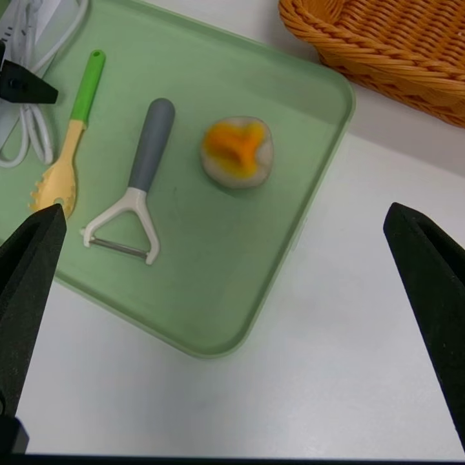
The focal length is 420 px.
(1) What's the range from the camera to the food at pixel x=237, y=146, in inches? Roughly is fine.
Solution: Looks like 13 inches.
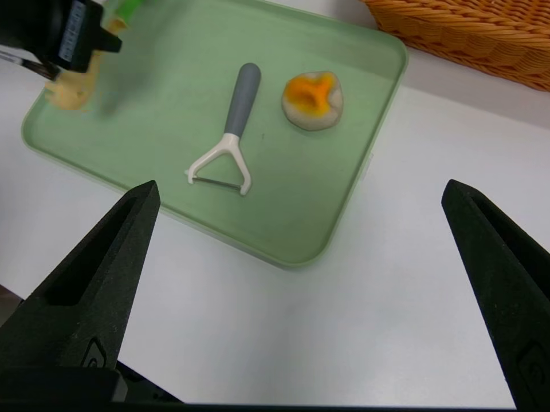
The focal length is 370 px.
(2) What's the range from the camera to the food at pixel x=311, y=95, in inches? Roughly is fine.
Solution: Looks like 14 inches.
